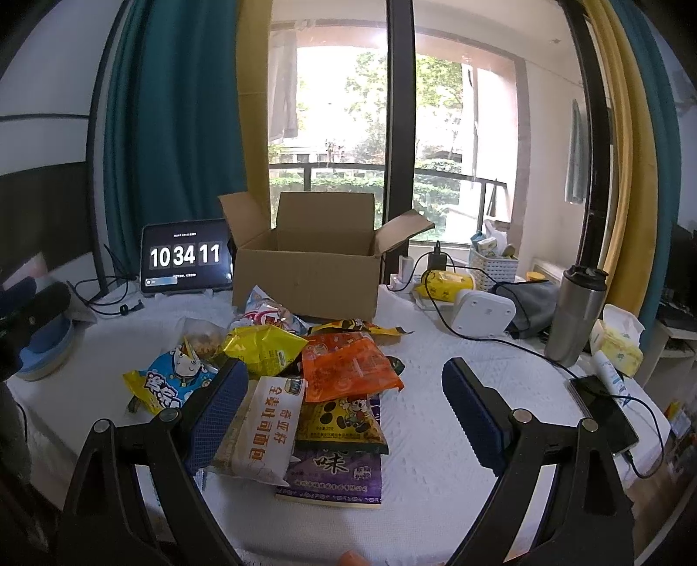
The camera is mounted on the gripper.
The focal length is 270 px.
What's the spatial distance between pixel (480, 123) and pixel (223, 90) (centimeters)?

237.9 cm

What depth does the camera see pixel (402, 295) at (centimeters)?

62.5 cm

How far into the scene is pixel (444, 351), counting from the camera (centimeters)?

41.3 cm

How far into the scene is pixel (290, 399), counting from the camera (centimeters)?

23.7 cm

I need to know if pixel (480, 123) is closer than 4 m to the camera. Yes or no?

yes

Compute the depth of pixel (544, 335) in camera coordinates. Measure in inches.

16.1 in

